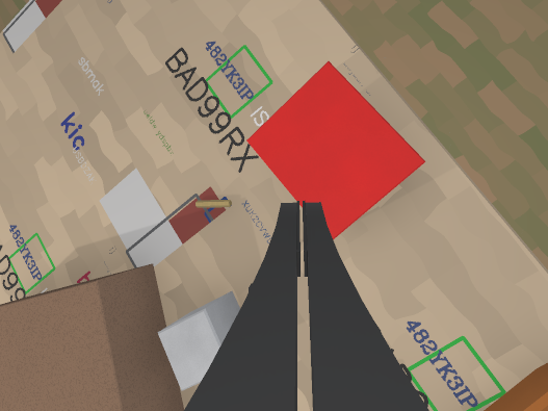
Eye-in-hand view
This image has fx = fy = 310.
what correction lines the end effector up with the box at (74, 361)? horizontal and vertical
(a) 175 mm to the left / 171 mm up (b) 175 mm to the right / 171 mm up (c) 175 mm to the left / 171 mm down (d) 175 mm to the right / 171 mm down
(c)
How distant is the driver bit at (213, 203) from the gripper fingertips?
(a) 674 mm (b) 182 mm (c) 1296 mm (d) 351 mm
(b)
Needed: the hand-frame displacement taking the fingertips to the cube at (198, 338).
(a) 76 mm to the right / 148 mm down / 59 mm forward (b) 76 mm to the right / 148 mm up / 59 mm forward (c) 76 mm to the left / 148 mm up / 59 mm forward (d) 76 mm to the left / 148 mm down / 59 mm forward
(d)
gripper axis vs the box at (334, 149): inside 47 mm?
(a) No (b) Yes
(b)
